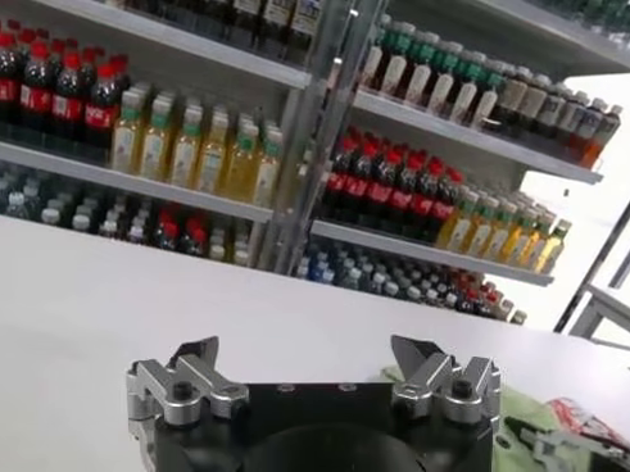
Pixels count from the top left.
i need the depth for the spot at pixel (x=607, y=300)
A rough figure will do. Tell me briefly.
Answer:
4 feet from the camera.
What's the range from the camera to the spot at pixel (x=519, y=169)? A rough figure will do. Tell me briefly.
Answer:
6 feet, roughly.
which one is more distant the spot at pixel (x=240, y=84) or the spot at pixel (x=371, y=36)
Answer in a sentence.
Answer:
The spot at pixel (x=240, y=84) is deeper.
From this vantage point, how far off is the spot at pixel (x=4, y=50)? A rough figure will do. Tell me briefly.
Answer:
Depth: 3 feet.
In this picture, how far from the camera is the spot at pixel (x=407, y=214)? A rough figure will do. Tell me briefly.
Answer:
4 feet or so.
